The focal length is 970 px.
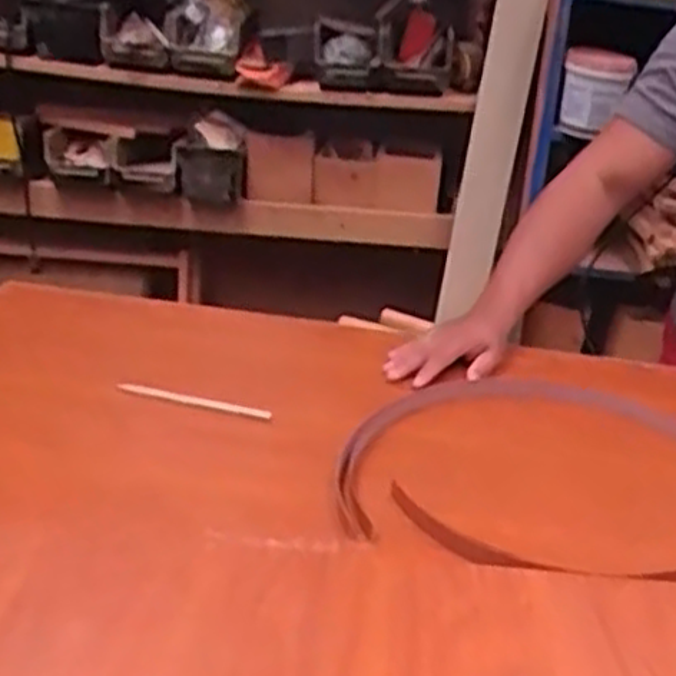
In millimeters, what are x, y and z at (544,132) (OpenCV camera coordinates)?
(375, -362, 1772)

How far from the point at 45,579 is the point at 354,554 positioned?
245mm

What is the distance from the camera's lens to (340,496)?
2.863 feet

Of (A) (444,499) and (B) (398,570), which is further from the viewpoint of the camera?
(A) (444,499)

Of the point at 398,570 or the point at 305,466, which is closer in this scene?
the point at 398,570

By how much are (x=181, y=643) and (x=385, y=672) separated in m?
0.147

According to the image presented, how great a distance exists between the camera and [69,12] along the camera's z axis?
73.94 inches

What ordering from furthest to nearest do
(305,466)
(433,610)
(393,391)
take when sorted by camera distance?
(393,391), (305,466), (433,610)

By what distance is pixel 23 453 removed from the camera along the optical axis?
3.056 feet

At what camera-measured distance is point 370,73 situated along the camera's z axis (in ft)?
6.382

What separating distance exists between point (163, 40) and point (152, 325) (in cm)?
90.4

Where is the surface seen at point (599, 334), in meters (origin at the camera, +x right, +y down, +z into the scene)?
(0.420, -0.003, 1.531)

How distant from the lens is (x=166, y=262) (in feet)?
7.449

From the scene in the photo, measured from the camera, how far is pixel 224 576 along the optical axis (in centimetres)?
75.0

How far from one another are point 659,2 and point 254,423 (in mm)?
1123

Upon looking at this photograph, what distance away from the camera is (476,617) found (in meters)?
0.722

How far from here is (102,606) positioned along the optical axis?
71.0 centimetres

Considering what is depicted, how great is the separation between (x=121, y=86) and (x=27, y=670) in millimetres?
1503

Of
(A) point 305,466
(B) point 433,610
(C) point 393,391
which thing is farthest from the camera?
(C) point 393,391

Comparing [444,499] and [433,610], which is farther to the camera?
[444,499]

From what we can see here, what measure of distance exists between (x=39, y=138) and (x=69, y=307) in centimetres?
93.2

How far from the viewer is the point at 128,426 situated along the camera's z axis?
0.980 m

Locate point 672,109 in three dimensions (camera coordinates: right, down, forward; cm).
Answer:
(45.0, -30.2, 131.1)
